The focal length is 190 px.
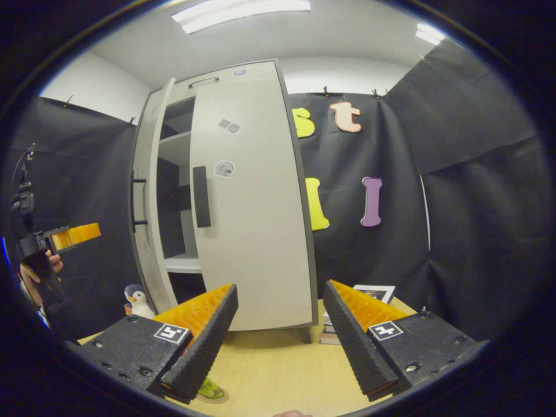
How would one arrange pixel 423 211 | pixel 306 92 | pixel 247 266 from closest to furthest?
pixel 247 266, pixel 423 211, pixel 306 92

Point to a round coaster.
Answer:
[210,393]

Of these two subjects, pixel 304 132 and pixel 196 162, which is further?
pixel 304 132

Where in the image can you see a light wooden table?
(274, 370)

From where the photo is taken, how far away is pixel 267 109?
0.42m

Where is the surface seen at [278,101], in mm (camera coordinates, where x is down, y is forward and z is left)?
(-333, 426, -2)

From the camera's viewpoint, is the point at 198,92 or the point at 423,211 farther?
the point at 423,211

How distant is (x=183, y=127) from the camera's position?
65.4cm

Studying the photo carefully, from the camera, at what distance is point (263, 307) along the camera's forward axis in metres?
0.39

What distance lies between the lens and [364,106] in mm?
926

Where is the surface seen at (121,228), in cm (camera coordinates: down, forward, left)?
(9.3, 59.0, 68.0)

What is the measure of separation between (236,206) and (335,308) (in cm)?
33.1

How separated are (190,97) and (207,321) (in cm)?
66.4

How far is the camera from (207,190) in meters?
0.39

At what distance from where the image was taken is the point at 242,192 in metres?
0.40

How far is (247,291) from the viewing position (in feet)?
1.29

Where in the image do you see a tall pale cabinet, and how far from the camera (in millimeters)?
(205,80), 458 millimeters

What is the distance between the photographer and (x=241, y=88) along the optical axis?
0.43m

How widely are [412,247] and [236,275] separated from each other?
991 millimetres

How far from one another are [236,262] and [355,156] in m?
0.85
